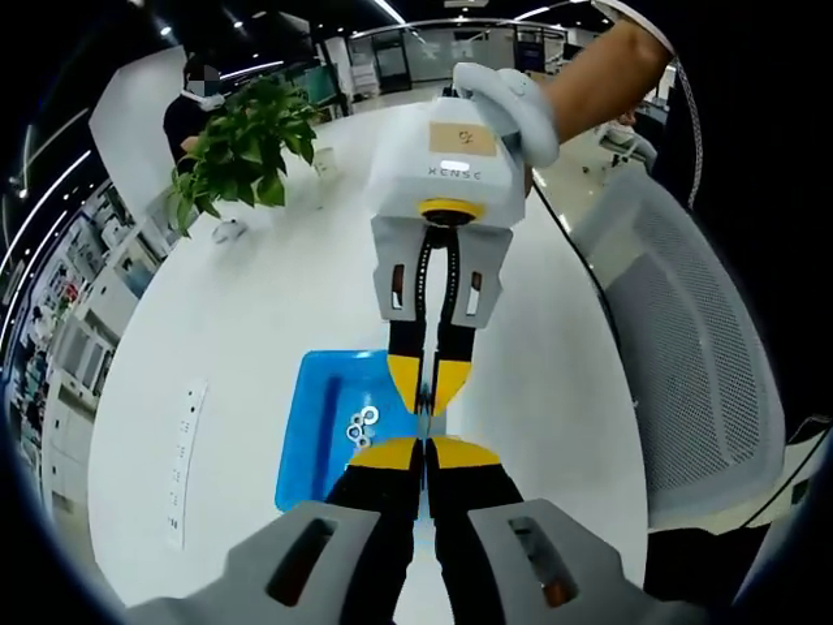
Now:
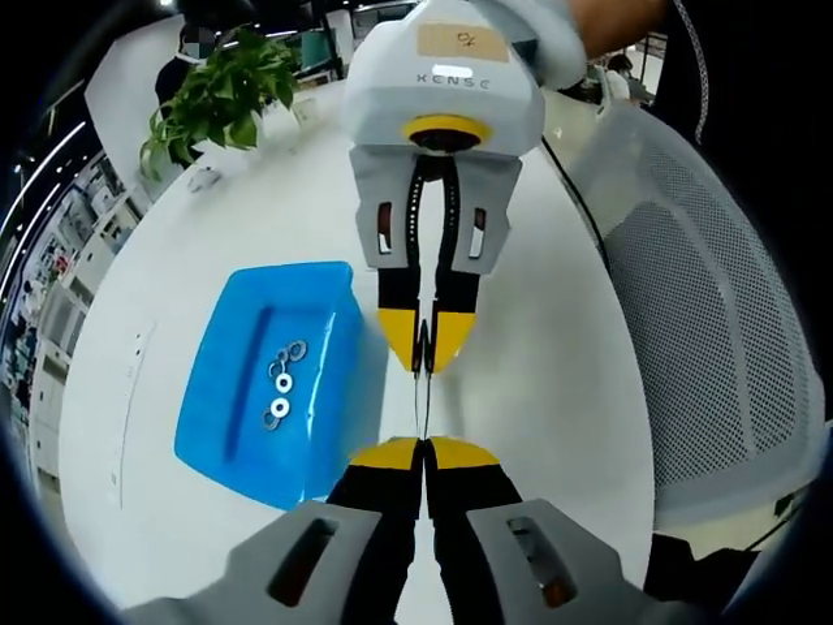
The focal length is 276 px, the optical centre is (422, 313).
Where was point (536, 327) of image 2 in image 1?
[554, 380]
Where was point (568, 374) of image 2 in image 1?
[578, 413]
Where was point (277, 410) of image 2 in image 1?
hidden
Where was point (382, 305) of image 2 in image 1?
moved
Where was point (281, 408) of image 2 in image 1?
hidden
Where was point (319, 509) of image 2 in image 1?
on the gripper
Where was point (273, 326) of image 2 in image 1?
[343, 392]
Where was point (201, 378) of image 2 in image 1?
[293, 443]
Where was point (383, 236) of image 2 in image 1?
moved
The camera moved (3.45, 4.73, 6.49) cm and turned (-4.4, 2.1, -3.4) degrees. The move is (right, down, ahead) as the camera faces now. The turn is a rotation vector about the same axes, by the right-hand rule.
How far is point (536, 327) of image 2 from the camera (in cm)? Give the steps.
In image 1: (554, 380)
Lens distortion: too large to triangulate
Estimated depth ≈ 20.8 cm
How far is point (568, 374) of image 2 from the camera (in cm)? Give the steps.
In image 1: (578, 413)
Lens distortion: too large to triangulate
Estimated depth ≈ 18.5 cm
